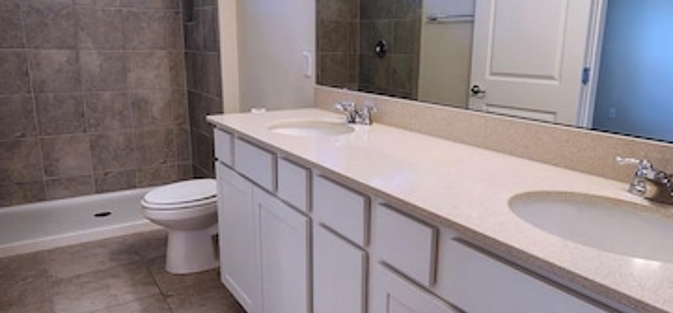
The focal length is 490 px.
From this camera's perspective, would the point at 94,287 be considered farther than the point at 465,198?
Yes

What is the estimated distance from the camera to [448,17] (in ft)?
5.68

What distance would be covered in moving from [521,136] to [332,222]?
2.02 ft

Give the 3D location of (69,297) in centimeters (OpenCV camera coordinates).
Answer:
(-121, 65, 235)

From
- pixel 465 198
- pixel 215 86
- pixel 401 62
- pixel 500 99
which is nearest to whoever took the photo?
pixel 465 198

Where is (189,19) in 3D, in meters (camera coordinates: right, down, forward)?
(-0.96, -0.91, 3.32)

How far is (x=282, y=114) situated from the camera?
2256 mm

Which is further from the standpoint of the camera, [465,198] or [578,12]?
[578,12]

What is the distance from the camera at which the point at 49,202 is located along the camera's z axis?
3.31 meters

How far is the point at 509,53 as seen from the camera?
59.4 inches

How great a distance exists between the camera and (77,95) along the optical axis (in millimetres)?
3292

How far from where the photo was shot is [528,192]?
108 cm

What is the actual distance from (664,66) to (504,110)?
1.62 ft

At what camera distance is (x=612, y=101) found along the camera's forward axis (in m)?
1.20

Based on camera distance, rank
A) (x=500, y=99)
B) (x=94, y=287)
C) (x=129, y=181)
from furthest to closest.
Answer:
1. (x=129, y=181)
2. (x=94, y=287)
3. (x=500, y=99)

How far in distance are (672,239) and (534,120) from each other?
538 mm

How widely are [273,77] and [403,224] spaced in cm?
171

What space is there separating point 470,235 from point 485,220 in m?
0.05

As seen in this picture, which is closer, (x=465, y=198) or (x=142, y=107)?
(x=465, y=198)

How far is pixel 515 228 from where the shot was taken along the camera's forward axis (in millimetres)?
856

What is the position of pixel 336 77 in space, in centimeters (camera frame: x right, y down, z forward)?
(1, -38, 235)

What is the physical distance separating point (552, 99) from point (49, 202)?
3177mm

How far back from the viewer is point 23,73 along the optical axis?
3.12 metres
